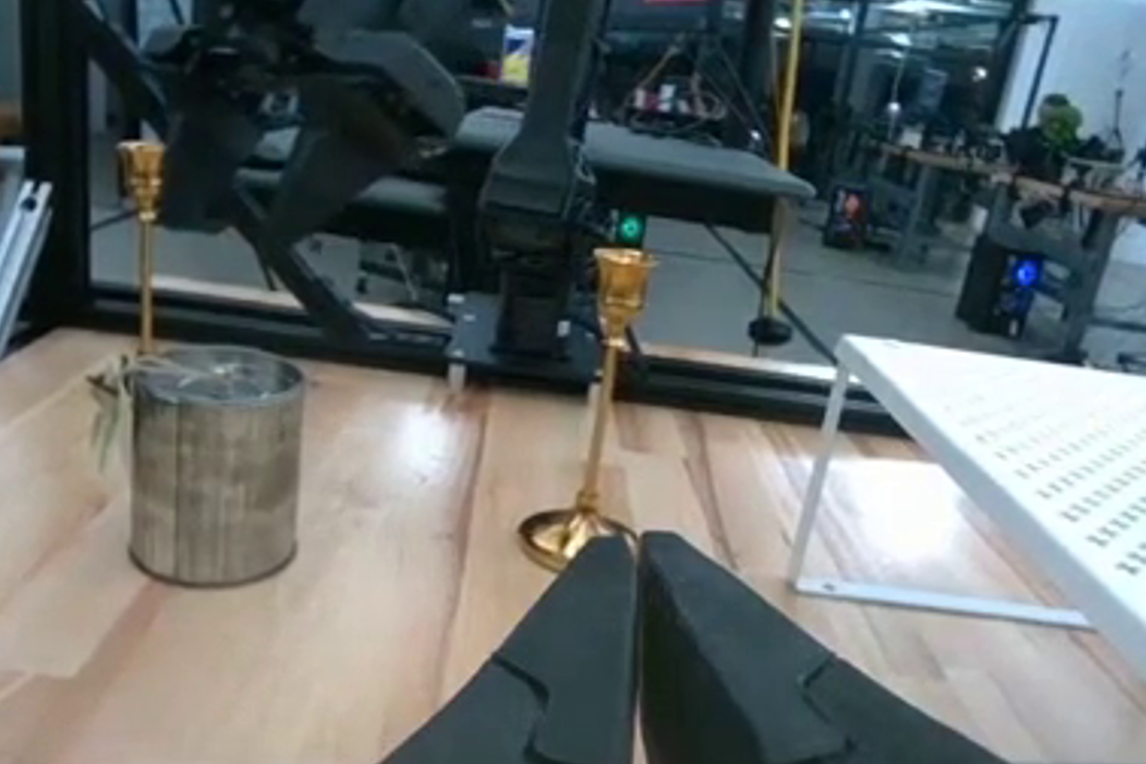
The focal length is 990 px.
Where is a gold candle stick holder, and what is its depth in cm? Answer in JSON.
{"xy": [556, 532], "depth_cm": 53.2}
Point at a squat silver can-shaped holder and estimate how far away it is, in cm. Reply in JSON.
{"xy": [219, 395], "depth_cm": 42.6}
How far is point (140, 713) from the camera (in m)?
0.361
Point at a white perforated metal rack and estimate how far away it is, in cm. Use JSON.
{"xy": [1108, 477], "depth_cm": 34.0}
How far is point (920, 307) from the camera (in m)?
4.330
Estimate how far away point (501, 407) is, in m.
0.715
